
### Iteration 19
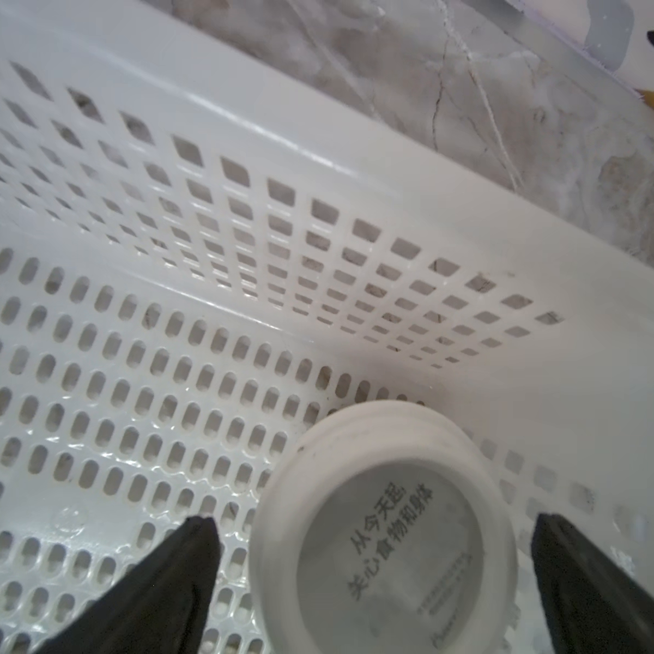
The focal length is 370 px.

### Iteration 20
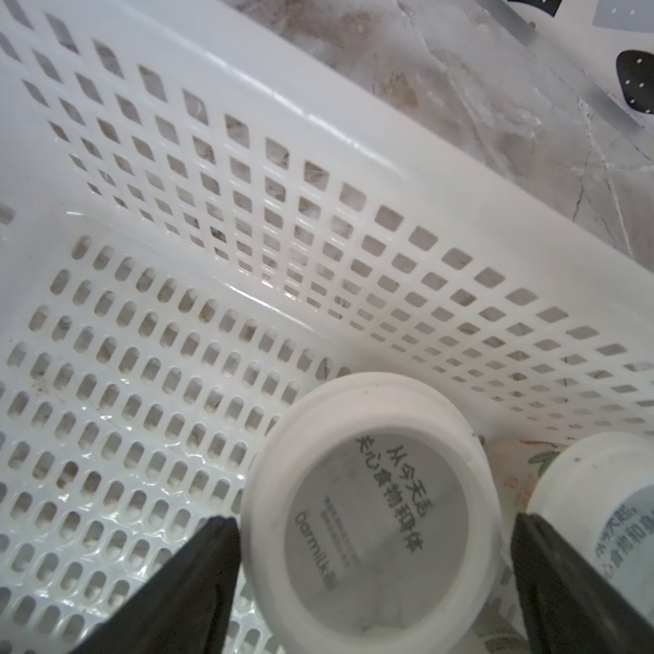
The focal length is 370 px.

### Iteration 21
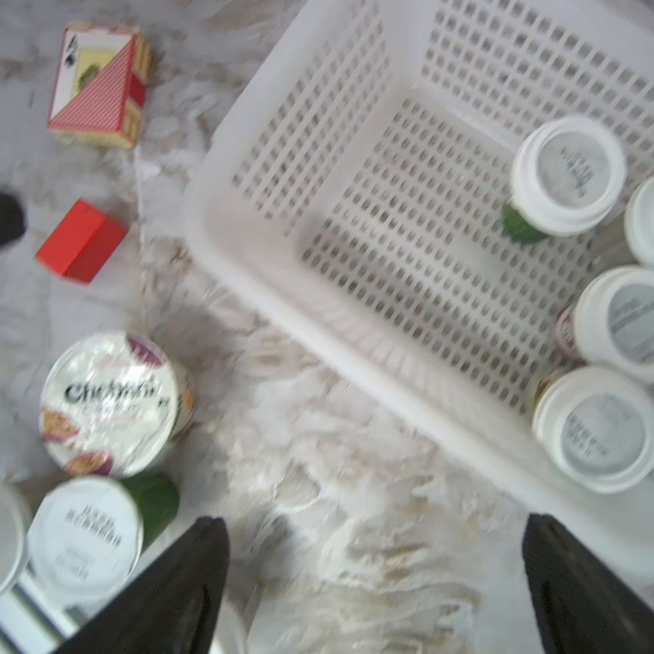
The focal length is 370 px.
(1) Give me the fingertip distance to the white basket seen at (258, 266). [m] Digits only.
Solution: 0.172
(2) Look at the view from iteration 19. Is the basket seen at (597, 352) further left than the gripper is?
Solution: No.
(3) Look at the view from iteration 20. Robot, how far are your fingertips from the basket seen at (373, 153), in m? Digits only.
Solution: 0.088
